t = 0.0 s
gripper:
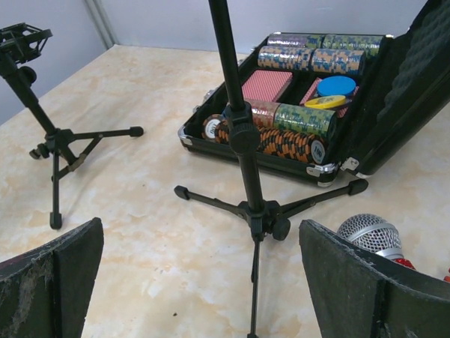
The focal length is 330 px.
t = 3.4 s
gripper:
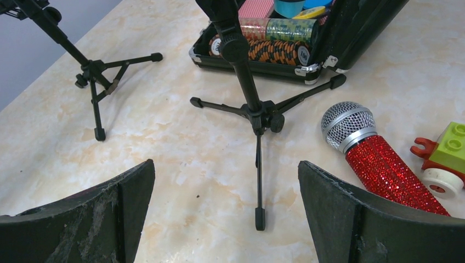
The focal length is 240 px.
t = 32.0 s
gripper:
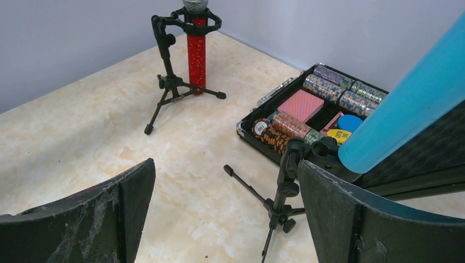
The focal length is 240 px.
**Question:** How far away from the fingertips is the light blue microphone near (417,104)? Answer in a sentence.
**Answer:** Distance from the claw tips to the light blue microphone near (417,104) is estimated at 12.5 centimetres.

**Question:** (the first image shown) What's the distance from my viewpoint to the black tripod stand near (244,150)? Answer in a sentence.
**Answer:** The camera sees the black tripod stand near (244,150) at a depth of 22.5 centimetres.

